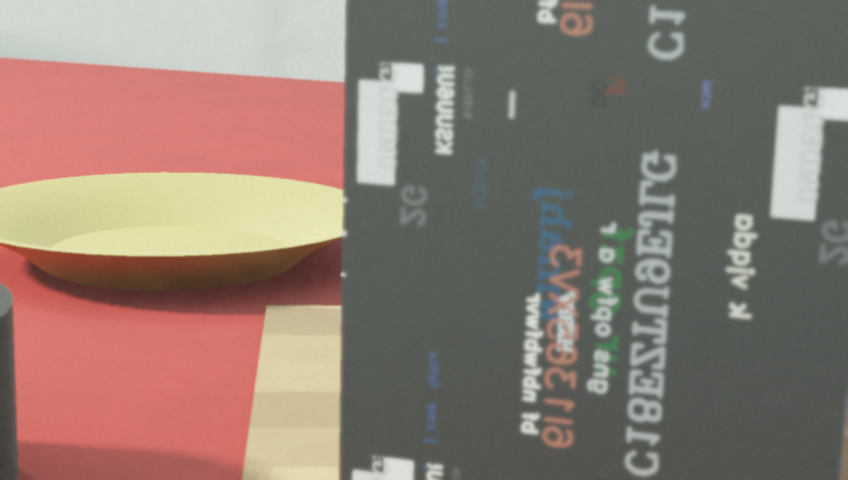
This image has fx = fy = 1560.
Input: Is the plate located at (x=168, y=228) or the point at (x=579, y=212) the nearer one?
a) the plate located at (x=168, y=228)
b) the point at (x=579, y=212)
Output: b
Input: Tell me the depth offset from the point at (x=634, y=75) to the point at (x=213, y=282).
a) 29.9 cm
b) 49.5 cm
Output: a
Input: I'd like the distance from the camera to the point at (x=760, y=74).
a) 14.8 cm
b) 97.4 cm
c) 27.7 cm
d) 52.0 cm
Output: c
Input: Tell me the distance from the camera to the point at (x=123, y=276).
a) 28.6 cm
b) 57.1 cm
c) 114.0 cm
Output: b
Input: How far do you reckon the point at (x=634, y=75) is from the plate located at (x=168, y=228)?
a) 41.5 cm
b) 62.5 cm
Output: a
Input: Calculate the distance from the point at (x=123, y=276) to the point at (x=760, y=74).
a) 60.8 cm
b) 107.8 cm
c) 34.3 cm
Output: c
